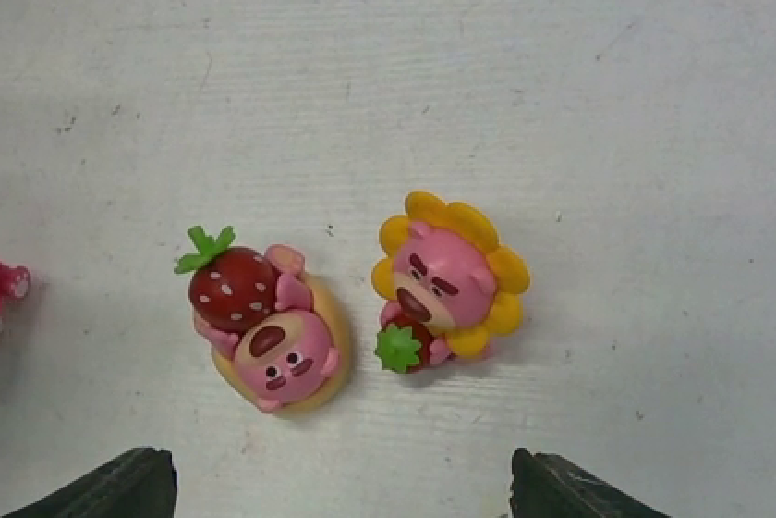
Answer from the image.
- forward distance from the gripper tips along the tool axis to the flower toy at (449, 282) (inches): 3.2
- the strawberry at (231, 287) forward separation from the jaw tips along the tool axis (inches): 3.6
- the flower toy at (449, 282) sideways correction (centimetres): right: 3.6
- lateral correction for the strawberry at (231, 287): left
